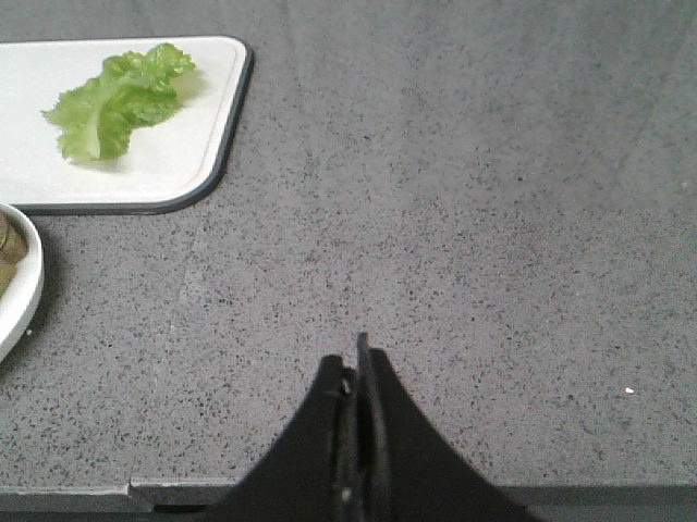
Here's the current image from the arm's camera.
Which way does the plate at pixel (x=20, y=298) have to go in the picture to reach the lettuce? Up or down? Up
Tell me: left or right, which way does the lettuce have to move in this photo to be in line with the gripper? Right
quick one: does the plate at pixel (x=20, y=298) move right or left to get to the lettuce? Right
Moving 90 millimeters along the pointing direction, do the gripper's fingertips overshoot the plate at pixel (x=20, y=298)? Nope
